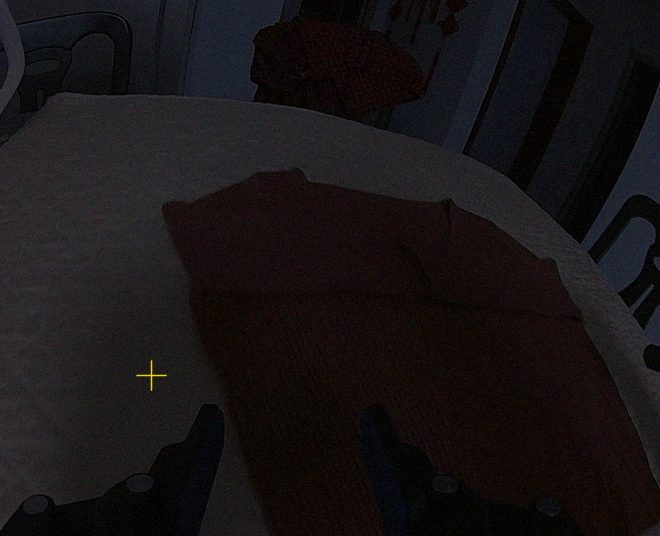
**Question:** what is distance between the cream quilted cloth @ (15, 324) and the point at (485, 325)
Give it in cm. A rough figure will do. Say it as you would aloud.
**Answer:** Thirty centimetres

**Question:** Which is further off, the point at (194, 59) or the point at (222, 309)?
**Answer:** The point at (194, 59)

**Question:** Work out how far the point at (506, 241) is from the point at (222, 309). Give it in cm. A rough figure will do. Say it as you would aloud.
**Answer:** Thirty-three centimetres

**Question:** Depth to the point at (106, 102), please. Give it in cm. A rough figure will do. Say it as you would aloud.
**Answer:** Forty-six centimetres

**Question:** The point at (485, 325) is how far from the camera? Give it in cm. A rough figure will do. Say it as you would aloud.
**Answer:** Twenty-five centimetres

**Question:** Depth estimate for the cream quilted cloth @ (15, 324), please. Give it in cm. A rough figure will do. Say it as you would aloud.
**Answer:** Fourteen centimetres

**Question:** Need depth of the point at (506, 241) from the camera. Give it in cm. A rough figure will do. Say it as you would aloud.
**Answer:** Thirty-nine centimetres

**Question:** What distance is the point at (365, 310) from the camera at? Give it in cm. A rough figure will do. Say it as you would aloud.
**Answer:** Twenty-two centimetres

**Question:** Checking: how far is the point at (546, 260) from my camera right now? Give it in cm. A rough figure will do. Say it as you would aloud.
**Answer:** Thirty-eight centimetres

